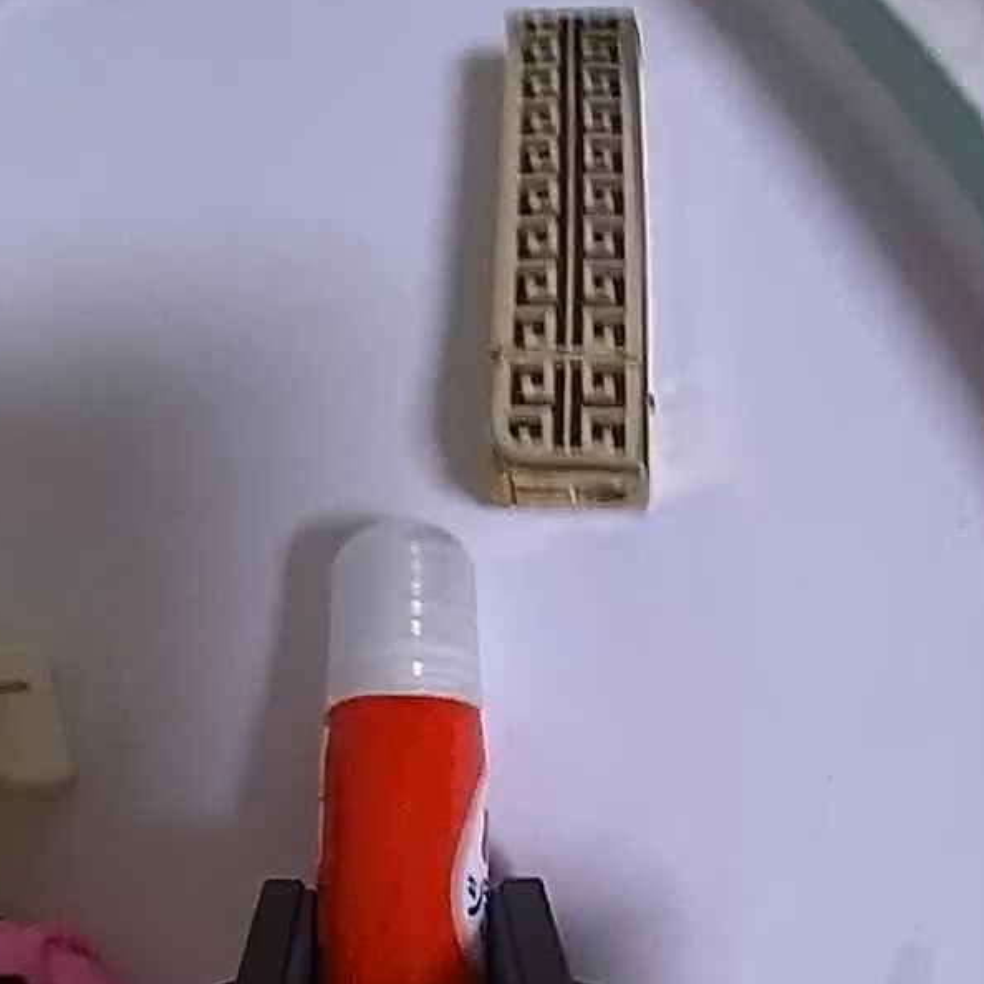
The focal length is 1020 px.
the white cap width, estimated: 1.8 cm
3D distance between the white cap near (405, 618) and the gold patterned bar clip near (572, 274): 5.1 cm
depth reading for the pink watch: 12.6 cm
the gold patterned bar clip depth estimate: 12.7 cm
